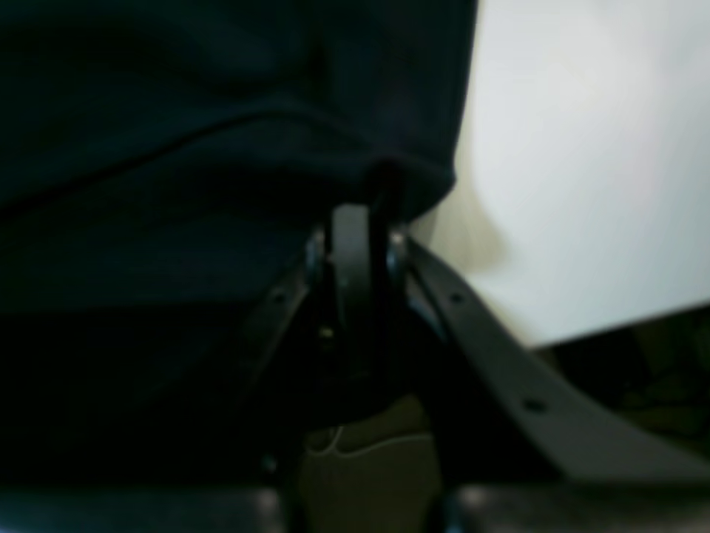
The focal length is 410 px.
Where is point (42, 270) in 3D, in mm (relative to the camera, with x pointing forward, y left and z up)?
(132, 99, -1)

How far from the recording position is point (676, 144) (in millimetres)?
156

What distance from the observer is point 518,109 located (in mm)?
154

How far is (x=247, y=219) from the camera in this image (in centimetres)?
13.7

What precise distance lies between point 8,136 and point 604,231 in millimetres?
210

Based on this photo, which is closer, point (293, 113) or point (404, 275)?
point (404, 275)

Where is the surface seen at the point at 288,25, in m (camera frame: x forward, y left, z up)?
(0.144, 0.023, 0.085)

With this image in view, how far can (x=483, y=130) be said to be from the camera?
151 millimetres

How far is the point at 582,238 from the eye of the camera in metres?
0.147

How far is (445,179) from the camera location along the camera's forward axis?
5.46 inches

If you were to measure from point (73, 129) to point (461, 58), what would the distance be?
138mm

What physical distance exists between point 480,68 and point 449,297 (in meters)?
0.113

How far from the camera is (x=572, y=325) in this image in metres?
0.142

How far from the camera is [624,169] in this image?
153mm

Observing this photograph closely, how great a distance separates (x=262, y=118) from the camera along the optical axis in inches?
5.39

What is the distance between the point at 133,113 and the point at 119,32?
27mm

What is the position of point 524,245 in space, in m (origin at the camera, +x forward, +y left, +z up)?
(0.145, -0.062, 0.008)

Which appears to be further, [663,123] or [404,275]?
[663,123]

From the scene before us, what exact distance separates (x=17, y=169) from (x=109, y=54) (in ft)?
0.158

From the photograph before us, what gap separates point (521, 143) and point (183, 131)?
12.1cm
